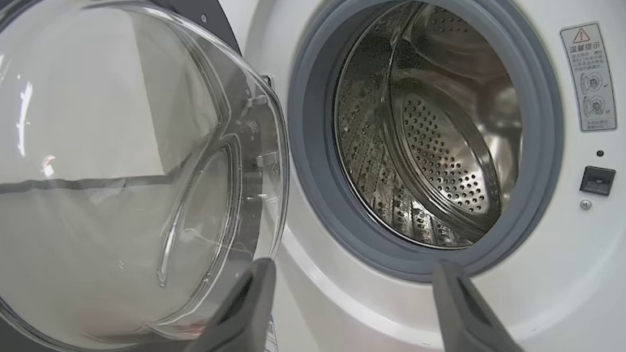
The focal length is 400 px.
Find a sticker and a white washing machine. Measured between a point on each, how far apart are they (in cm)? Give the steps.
Sticker: at (585, 45), depth ≈ 29.7 cm
White washing machine: at (530, 66), depth ≈ 32.4 cm
Gap across the image ≈ 3.0 cm
Depth gap = 32.4 - 29.7 = 2.7 cm
Total distance = sqrt(gap across the image^2 + depth gap^2) = sqrt(3.0^2 + 2.7^2) = 4.0 cm
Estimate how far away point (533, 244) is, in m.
0.372
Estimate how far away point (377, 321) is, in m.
0.523
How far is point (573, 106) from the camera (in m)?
0.316
